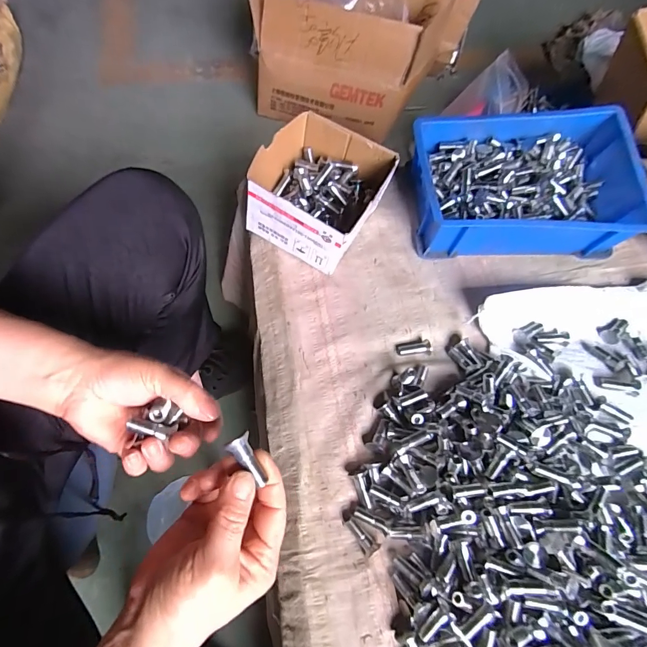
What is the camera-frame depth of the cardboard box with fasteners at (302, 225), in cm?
49.2
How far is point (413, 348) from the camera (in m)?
0.452
